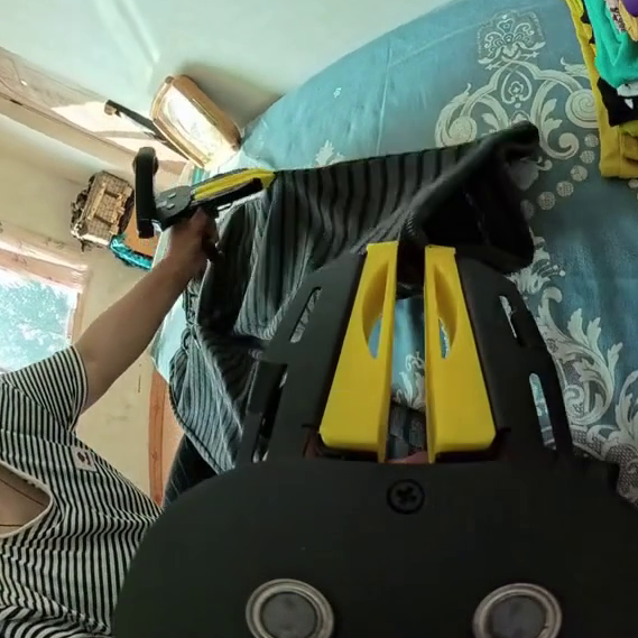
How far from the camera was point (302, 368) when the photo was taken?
80 mm

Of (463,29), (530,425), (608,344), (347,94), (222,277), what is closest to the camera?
(530,425)

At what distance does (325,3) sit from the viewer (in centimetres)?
38.2

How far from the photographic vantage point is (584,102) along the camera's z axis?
6.29 inches

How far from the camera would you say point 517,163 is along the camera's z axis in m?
0.215

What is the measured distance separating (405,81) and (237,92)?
0.596 metres

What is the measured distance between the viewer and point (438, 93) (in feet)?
0.965

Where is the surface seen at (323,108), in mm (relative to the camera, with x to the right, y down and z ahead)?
(-11, -385, 503)

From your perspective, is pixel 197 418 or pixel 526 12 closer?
pixel 526 12

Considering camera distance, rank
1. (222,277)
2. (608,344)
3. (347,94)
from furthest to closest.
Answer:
(222,277)
(347,94)
(608,344)

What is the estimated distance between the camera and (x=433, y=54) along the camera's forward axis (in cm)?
30.5

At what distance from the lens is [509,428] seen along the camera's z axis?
0.191 ft

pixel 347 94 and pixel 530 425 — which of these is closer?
pixel 530 425

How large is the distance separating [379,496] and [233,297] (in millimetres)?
566

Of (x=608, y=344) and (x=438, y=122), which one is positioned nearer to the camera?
(x=608, y=344)

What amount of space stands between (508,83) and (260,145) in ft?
2.057

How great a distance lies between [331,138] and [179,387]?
2.085 ft

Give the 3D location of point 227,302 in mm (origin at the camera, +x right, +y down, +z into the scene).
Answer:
(-176, -28, 601)

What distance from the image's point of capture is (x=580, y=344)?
17.0cm

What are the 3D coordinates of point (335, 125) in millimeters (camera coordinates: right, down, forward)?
(13, -317, 458)

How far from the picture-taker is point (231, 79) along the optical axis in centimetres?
67.1

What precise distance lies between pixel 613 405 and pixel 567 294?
0.293 feet

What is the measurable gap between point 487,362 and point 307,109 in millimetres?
648
